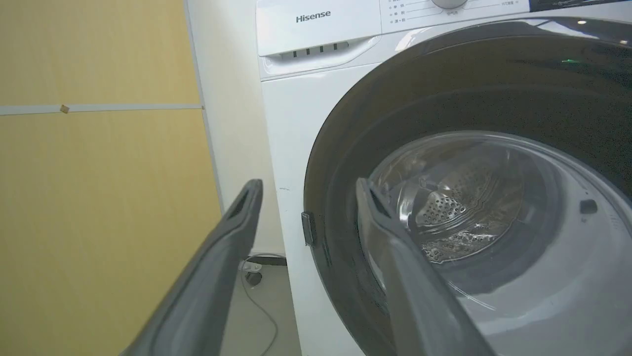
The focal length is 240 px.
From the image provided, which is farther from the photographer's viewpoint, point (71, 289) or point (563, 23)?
point (71, 289)

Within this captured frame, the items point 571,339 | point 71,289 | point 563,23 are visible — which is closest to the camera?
point 563,23

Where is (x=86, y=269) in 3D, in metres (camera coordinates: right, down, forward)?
(-0.599, 0.258, 0.611)

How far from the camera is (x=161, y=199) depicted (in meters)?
0.840

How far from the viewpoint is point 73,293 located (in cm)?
57.8

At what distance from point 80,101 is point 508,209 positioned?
100.9 centimetres

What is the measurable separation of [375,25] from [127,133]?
2.538 ft

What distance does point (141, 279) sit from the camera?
755mm

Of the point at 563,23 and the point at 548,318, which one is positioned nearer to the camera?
the point at 563,23

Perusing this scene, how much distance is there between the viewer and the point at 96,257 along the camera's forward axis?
2.082 ft

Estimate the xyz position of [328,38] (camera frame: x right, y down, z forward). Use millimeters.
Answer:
(24, -215, 387)

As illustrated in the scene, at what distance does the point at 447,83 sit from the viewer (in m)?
0.323

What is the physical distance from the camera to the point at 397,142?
375mm

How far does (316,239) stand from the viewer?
1.396 ft

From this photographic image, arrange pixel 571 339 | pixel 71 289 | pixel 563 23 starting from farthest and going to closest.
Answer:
pixel 71 289 → pixel 571 339 → pixel 563 23

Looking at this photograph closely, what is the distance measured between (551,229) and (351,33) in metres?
0.451

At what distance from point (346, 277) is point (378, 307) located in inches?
2.94

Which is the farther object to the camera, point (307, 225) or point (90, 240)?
point (90, 240)

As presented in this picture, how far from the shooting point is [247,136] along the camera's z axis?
3.410ft

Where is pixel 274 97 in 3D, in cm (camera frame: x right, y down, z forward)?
(-6.8, -12.9, 41.7)

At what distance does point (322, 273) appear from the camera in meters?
0.440

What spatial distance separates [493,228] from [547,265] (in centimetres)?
10.0

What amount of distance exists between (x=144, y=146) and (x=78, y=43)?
323mm
